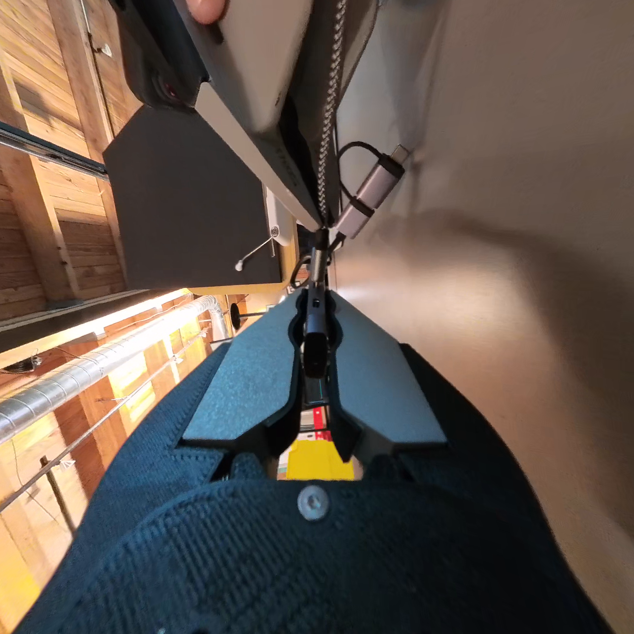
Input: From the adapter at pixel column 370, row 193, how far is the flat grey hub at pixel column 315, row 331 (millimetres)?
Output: About 105 mm, straight-line.
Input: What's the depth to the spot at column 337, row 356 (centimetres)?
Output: Its depth is about 8.9 cm.
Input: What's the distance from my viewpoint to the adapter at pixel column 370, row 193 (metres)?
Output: It's roughly 0.157 m from the lens.
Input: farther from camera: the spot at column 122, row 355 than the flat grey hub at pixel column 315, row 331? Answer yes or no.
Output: yes
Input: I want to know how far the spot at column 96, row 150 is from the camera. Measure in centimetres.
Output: Its depth is about 351.1 cm.
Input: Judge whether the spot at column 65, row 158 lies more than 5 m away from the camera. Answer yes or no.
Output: no
